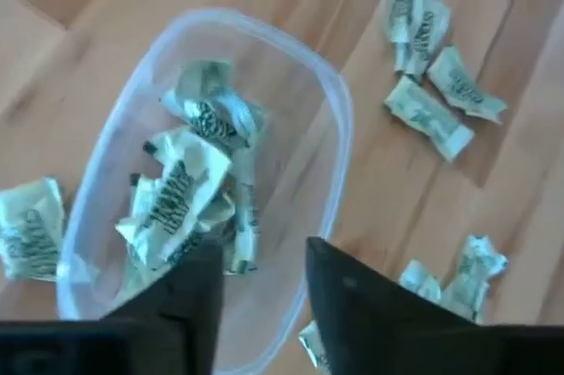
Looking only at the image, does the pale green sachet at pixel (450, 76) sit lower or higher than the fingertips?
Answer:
Higher
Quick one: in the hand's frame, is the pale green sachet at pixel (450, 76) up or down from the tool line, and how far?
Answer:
5.2 cm up
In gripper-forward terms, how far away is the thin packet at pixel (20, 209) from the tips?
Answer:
Around 4.6 cm
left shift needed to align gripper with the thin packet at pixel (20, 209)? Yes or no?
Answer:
Yes
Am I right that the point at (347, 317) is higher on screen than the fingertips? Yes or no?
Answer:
No
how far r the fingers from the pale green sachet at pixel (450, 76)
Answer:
Around 20.4 cm
